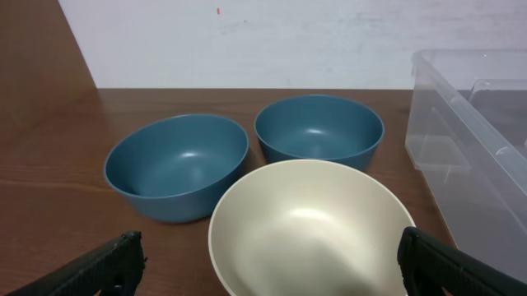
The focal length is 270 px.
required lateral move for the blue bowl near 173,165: left
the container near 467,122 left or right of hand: right
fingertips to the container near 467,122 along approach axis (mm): 131
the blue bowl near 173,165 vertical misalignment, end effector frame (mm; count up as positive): -124
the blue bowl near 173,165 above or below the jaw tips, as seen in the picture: above
